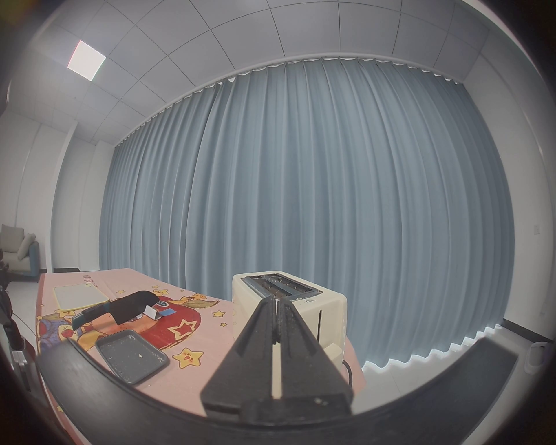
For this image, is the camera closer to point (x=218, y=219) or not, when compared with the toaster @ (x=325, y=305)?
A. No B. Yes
A
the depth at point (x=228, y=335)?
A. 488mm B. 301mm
B
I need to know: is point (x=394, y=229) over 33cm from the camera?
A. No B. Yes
B
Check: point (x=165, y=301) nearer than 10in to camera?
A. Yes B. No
B
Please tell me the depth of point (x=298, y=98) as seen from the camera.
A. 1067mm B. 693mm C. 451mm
A
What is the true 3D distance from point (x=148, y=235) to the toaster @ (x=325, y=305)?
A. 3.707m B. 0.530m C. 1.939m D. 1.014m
C
